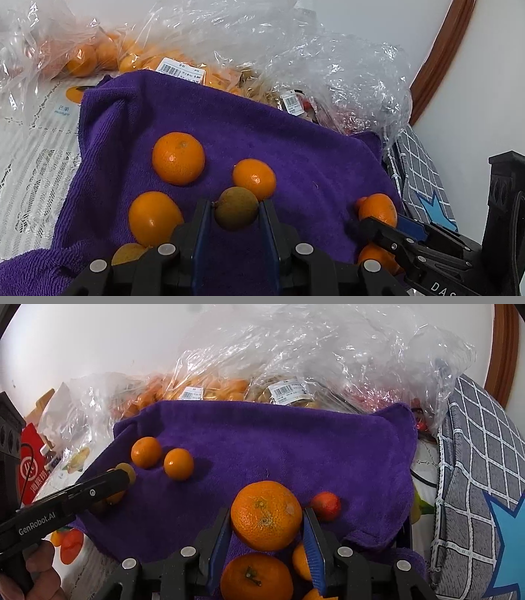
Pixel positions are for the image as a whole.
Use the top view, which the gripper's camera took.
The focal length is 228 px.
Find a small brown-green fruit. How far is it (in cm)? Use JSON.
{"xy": [236, 208], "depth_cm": 11.5}
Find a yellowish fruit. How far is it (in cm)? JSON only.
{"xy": [128, 253], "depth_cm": 9.6}
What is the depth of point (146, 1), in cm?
26.9
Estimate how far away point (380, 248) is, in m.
0.15
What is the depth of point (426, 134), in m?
0.49
